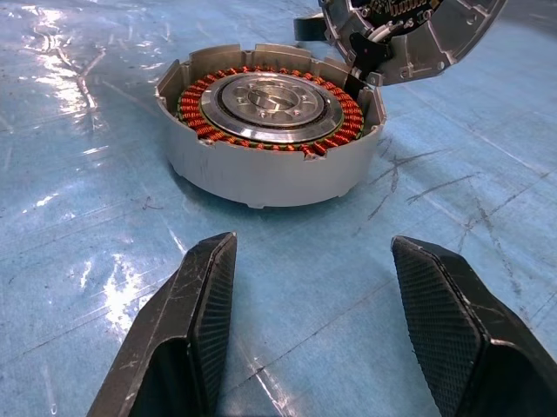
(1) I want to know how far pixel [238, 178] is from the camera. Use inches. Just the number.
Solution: 4.7
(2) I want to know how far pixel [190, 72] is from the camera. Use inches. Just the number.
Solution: 6.0
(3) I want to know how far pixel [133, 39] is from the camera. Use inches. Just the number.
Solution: 10.1
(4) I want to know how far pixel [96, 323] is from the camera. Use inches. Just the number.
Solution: 4.0
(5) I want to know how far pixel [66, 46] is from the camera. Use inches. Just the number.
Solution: 9.3
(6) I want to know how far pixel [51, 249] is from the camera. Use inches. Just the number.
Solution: 4.7
